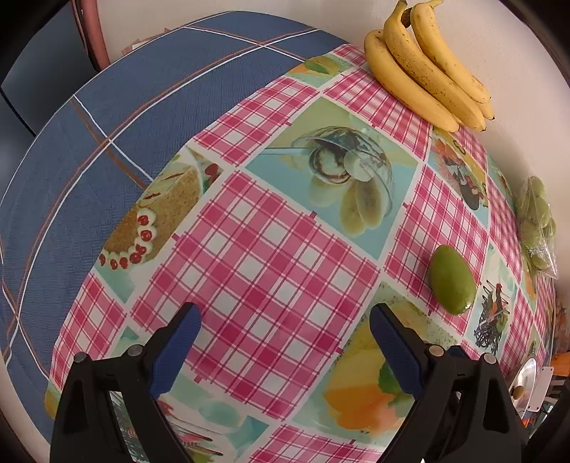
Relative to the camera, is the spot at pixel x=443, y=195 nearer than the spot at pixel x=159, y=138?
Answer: No.
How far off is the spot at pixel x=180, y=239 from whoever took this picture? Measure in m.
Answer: 0.129 metres.
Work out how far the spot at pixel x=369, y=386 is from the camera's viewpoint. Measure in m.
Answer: 0.123 metres.
